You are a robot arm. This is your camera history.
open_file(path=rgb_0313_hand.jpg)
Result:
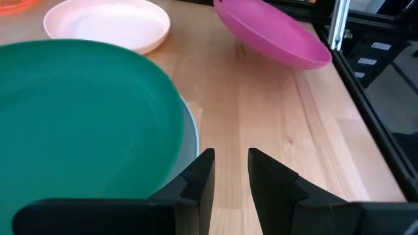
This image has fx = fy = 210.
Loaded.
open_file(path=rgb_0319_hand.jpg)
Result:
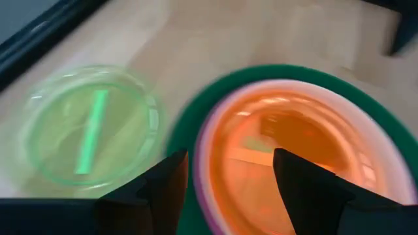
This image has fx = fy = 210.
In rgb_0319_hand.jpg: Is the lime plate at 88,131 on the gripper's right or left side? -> left
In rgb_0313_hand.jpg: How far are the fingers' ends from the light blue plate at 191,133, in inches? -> 4.4
